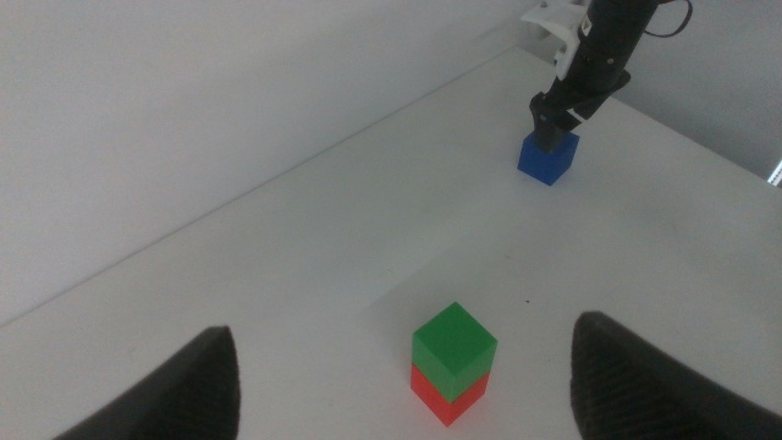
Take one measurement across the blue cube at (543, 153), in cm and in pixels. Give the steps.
Actual span ≈ 6.8 cm
Edges: (521, 146), (571, 163)
Span in the image = sqrt((571 - 521)^2 + (163 - 146)^2) = 53 px
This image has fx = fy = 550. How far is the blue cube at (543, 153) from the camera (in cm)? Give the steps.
Distance from the camera = focal length * actual span / span in the image = 550 * 6.8 / 53 = 70.6 cm
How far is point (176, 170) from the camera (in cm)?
61.1
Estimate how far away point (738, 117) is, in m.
0.825
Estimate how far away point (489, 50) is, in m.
0.837
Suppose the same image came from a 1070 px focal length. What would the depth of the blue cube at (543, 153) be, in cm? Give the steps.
Distance from the camera = focal length * actual span / span in the image = 1070 * 6.8 / 53 = 137.3 cm
